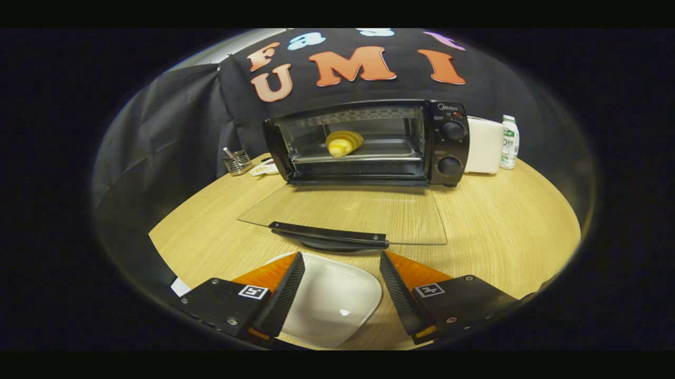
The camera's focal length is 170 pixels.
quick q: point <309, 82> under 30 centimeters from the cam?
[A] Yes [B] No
[B]
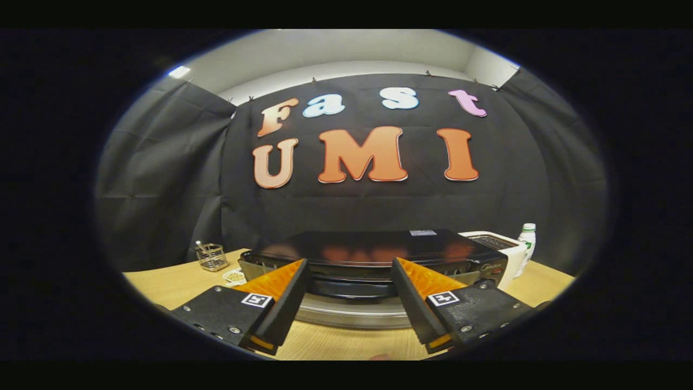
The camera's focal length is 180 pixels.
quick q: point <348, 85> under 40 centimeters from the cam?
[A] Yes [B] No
[B]
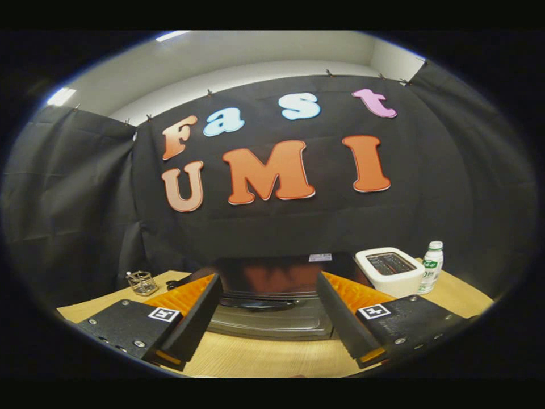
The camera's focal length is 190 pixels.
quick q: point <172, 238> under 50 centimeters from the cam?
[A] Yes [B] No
[B]
